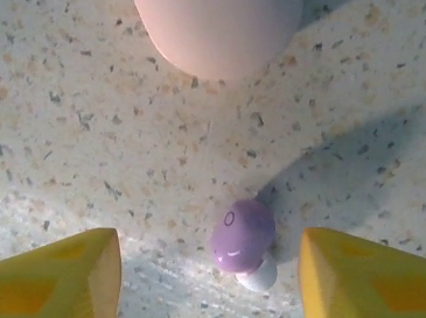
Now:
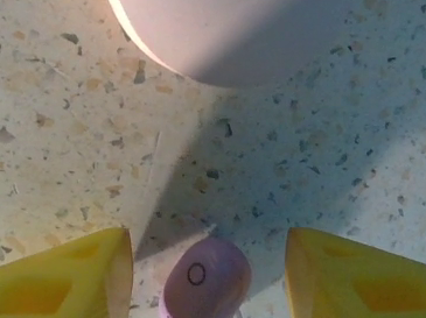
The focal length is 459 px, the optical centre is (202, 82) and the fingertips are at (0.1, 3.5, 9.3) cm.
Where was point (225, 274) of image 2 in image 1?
[251, 223]
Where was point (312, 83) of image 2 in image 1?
[327, 86]
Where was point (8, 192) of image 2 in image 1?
[119, 156]
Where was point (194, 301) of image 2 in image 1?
[227, 238]
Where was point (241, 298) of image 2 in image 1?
[265, 246]
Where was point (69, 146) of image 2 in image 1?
[153, 128]
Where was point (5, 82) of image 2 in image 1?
[116, 87]
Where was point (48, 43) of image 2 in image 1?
[139, 63]
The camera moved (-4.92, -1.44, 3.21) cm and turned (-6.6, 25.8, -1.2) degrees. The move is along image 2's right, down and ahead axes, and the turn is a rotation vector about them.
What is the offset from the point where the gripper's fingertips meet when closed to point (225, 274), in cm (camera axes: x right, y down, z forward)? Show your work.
In image 1: (251, 223)
Lens distortion: small
Corrected for the turn = (251, 223) rotated by (6.6, -25.8, 1.2) degrees = (36, 171)
Disparity in x = 36 - 225 = -189 px
Pixels from centre = 36 - 202 = -166 px
Depth = (focal length * move right - pixels from centre * move ahead) / disparity = (459 * (-4.92) - (-166) * 3.21) / (-189) = (-2258.28 - (-532.86)) / (-189) = -1725.42 / (-189) = 9.1 cm
Right of the camera = (x - centre x) * depth / focal length = (225 - 202) * 9.1 / 459 = 0.5 cm
Down from the camera = (y - centre y) * depth / focal length = (274 - 82) * 9.1 / 459 = 3.8 cm
From the fingertips = (right, down, depth) - fingertips = (0.5, 3.8, 9.1) - (0.1, 3.5, 9.3) = (0.4, 0.3, -0.2) cm
Between the fingers? yes
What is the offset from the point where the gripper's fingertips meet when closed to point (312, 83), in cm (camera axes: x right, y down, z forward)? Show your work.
In image 1: (327, 86)
Lens distortion: small
Corrected for the turn = (327, 86) rotated by (6.6, -25.8, 1.2) degrees = (117, 33)
Disparity in x = 117 - 312 = -195 px
Pixels from centre = 117 - 202 = -85 px
Depth = (focal length * move right - pixels from centre * move ahead) / disparity = (459 * (-4.92) - (-85) * 3.21) / (-195) = (-2258.28 - (-272.85)) / (-195) = -1985.43 / (-195) = 10.2 cm
Right of the camera = (x - centre x) * depth / focal length = (312 - 202) * 10.2 / 459 = 2.4 cm
Down from the camera = (y - centre y) * depth / focal length = (83 - 82) * 10.2 / 459 = 0.0 cm
From the fingertips = (right, down, depth) - fingertips = (2.4, 0.0, 10.2) - (0.1, 3.5, 9.3) = (2.3, -3.5, 0.9) cm
Between the fingers? no
